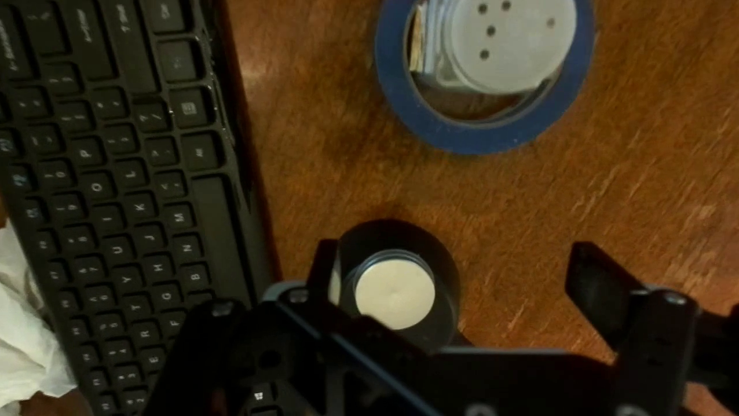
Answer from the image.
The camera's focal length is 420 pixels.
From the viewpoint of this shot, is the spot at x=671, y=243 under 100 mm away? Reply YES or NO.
NO
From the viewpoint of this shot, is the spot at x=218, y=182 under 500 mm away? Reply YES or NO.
YES
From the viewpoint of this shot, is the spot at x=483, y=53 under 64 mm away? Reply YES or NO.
NO
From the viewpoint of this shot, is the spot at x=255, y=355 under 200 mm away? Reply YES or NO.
YES
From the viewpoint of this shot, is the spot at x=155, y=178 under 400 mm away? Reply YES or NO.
YES
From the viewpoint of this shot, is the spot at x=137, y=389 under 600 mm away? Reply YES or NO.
YES
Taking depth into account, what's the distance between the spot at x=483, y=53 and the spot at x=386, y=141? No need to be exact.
116 mm
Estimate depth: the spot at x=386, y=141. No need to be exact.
248 mm
